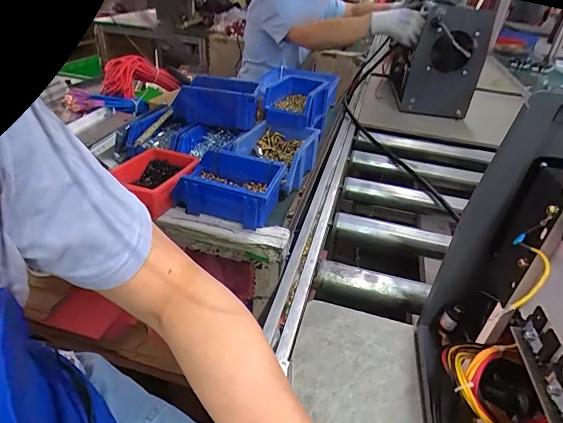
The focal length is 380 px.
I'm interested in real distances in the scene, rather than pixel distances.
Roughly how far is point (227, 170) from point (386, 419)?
43.5cm

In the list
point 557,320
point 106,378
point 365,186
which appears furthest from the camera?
point 365,186

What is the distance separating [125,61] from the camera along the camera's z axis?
0.923 m

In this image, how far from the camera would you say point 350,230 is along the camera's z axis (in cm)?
71.3

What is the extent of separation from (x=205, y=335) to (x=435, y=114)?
3.524ft

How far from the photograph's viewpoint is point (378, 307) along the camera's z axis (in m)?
0.571

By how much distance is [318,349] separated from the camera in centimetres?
45.2

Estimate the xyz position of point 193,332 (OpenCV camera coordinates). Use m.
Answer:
(-0.073, 0.099, 0.315)

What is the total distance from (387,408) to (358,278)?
21.6 centimetres

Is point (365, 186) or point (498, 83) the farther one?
point (498, 83)

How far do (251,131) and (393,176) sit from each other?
14.05 inches

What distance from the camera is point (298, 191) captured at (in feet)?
2.270

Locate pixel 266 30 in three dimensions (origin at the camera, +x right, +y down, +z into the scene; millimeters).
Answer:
(-51, -628, 1328)

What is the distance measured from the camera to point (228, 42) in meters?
1.901

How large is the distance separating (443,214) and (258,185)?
1.327ft

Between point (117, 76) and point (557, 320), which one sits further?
point (117, 76)

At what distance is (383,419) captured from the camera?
0.385m

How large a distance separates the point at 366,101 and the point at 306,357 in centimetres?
106.2

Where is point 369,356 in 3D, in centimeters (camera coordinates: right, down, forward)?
(10.3, 16.9, 44.8)

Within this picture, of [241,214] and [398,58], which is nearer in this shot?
[241,214]

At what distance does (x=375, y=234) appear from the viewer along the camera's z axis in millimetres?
703

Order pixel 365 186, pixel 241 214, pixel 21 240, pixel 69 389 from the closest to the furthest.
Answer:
pixel 21 240, pixel 69 389, pixel 241 214, pixel 365 186

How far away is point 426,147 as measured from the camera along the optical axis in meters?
1.017
